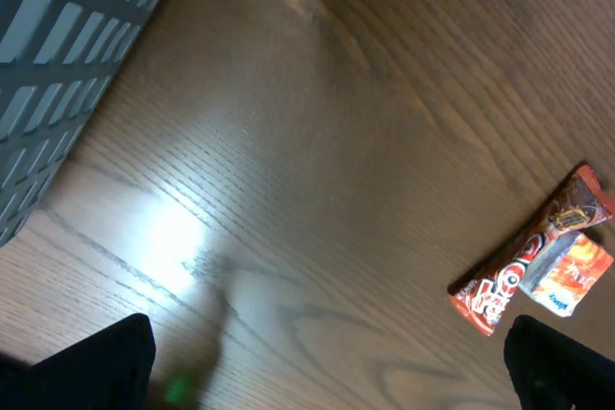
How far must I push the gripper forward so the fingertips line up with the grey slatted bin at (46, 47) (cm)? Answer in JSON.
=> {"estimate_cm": 9.2}
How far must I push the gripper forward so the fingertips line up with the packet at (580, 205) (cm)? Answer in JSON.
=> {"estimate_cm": 22.0}
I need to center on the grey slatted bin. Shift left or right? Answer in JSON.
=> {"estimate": "left"}
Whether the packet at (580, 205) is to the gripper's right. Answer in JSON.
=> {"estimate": true}
